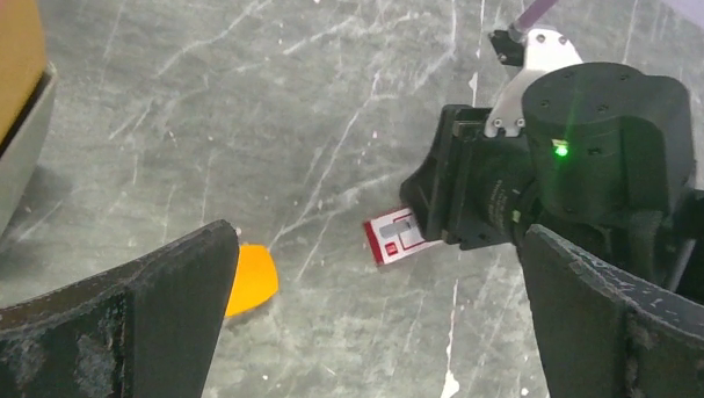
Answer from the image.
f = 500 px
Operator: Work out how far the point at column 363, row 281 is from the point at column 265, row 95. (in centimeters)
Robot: 16.7 centimetres
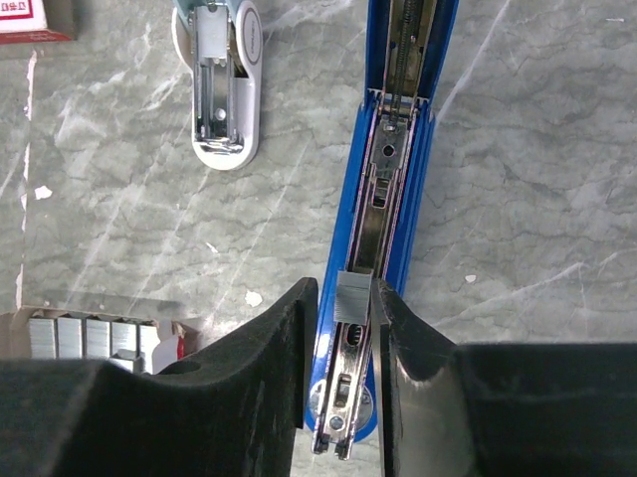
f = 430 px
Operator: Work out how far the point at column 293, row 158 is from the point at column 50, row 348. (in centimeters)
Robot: 14.9 centimetres
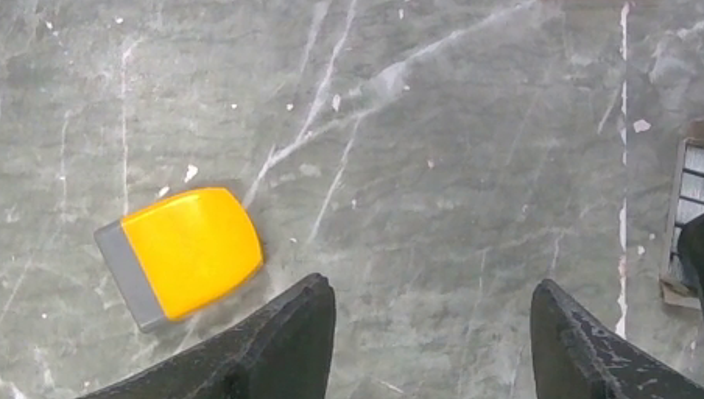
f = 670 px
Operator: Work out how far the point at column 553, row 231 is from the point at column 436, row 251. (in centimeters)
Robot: 5.5 centimetres
